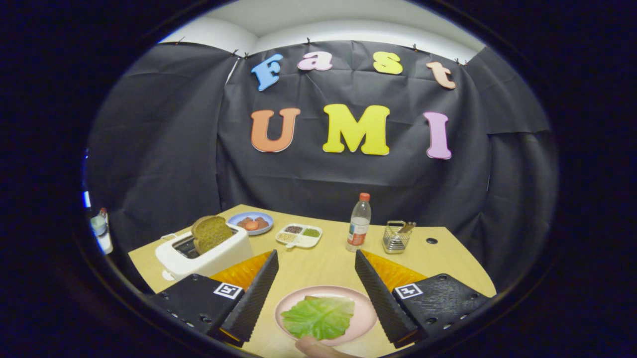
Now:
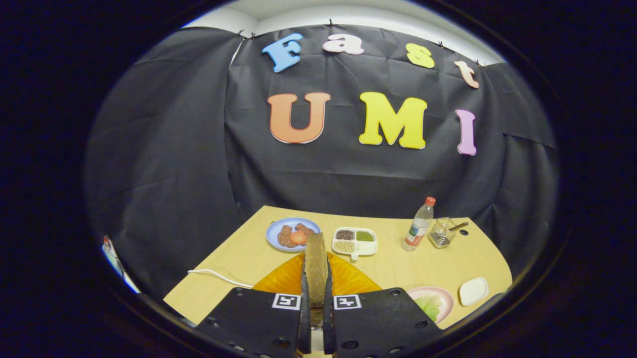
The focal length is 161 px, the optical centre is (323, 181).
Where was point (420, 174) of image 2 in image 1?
[384, 179]
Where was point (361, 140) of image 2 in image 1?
[324, 149]
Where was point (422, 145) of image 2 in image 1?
[385, 151]
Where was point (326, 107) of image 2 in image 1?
[296, 120]
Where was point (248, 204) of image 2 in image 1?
[231, 203]
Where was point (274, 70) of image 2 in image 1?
[258, 89]
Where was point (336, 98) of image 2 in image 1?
[305, 111]
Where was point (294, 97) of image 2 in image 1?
[271, 113]
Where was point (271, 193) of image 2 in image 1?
[249, 194]
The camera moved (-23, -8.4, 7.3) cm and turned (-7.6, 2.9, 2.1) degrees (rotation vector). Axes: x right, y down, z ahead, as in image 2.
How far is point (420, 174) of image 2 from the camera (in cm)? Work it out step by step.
Same point in image 1: (384, 179)
Lens distortion: too large to triangulate
Depth by eye ≈ 73.2 cm
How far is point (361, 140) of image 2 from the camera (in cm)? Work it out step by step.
Same point in image 1: (324, 149)
Lens distortion: too large to triangulate
Depth by eye ≈ 74.0 cm
